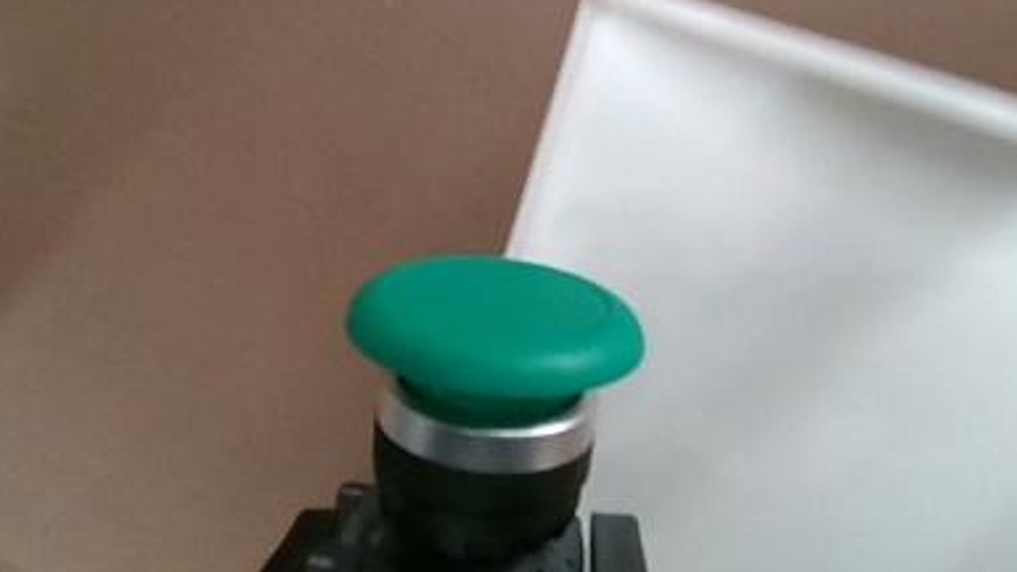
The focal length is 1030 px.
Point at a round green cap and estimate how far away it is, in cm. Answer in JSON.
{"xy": [493, 342], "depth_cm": 13.4}
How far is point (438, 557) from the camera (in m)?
0.137
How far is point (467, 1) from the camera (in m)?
0.311
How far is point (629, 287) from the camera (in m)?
0.241
